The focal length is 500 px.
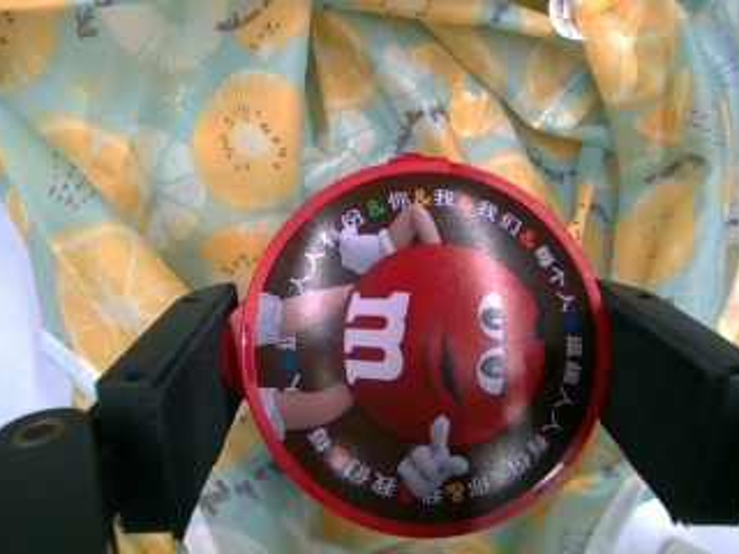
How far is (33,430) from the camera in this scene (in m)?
0.06

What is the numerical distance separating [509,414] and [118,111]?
15.3cm

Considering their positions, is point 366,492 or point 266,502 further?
point 266,502

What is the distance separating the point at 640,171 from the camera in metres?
0.20

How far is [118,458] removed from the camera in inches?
2.57

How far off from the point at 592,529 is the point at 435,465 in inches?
4.09

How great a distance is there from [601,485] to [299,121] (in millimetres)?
158

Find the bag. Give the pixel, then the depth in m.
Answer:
(167, 148), 0.176 m

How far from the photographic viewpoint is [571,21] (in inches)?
7.15

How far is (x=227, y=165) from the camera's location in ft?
0.57

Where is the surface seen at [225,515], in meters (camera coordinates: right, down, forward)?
(-0.039, 0.065, 0.135)

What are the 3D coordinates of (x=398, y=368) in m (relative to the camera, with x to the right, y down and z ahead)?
(0.005, 0.015, 0.084)

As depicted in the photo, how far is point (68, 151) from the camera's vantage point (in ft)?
0.51

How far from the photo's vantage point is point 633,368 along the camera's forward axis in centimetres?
8.1

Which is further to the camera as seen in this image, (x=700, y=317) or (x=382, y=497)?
(x=700, y=317)

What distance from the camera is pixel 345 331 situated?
0.275ft

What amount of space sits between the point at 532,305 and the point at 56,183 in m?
0.12

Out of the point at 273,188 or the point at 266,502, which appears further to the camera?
the point at 273,188
